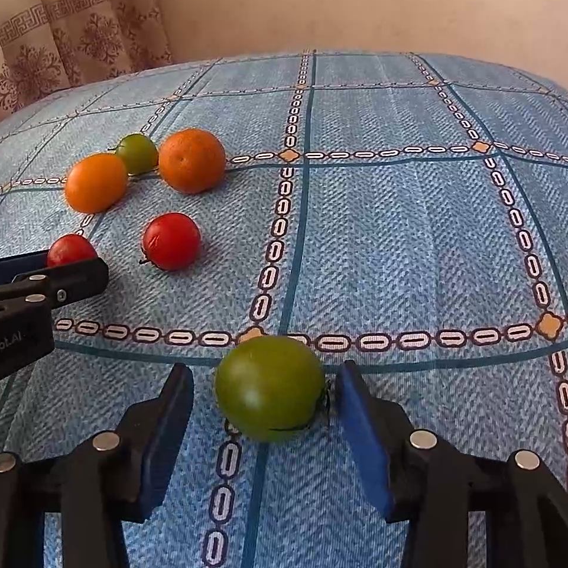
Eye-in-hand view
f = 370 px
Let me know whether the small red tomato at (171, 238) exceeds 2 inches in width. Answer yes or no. no
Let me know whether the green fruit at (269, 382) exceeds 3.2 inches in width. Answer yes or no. no
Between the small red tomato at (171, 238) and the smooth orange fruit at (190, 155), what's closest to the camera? small red tomato
